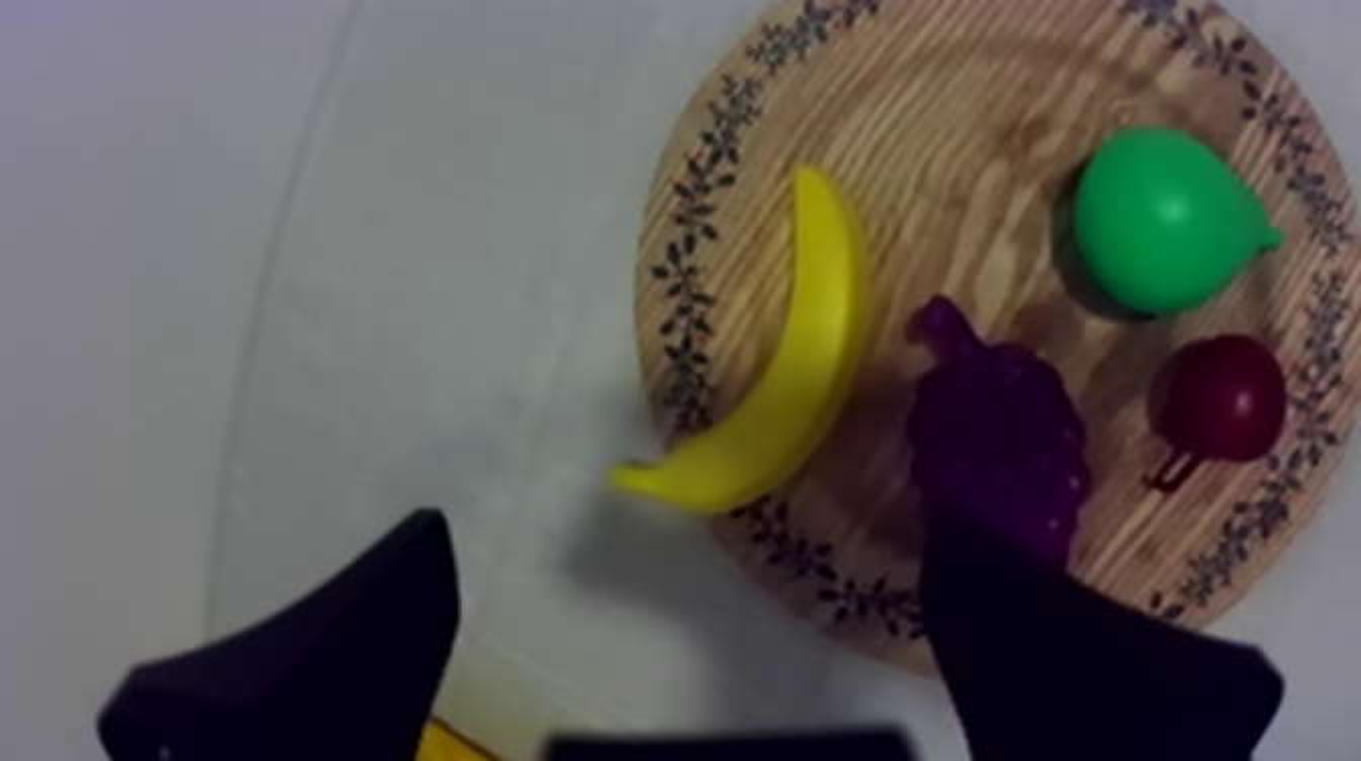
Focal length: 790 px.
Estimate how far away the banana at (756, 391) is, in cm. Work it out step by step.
Real span ≈ 13.5 cm
Edges: (685, 509), (860, 222)
Span in the image = √((860 - 685)² + (509 - 222)²) = 336 px
Distance from the camera = focal length × real span / span in the image = 790 × 13.5 / 336 = 31.7 cm
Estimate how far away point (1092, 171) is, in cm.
24.8
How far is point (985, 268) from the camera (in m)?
0.30
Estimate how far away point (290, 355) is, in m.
0.42
